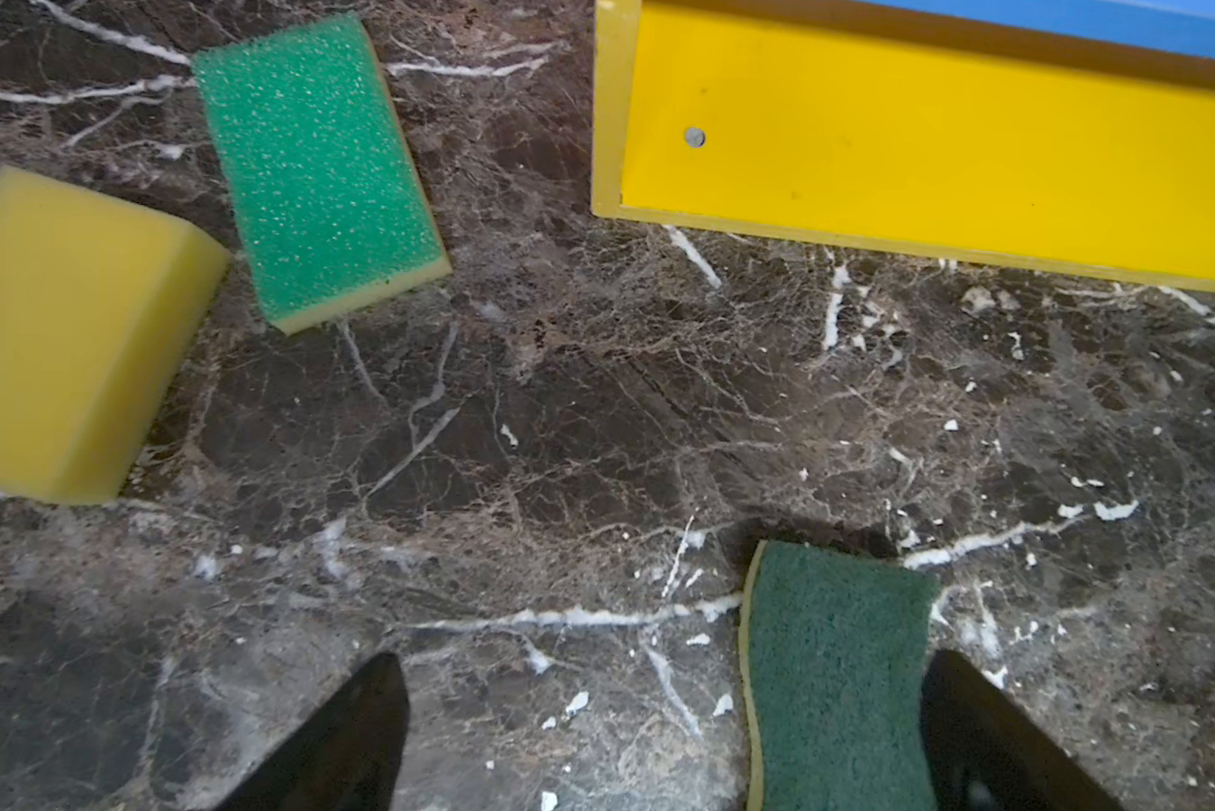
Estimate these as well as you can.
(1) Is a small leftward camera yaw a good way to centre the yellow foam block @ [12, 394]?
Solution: Yes
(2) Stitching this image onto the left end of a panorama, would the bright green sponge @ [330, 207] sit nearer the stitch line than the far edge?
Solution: No
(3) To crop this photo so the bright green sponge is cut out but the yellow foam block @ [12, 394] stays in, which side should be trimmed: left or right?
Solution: Right
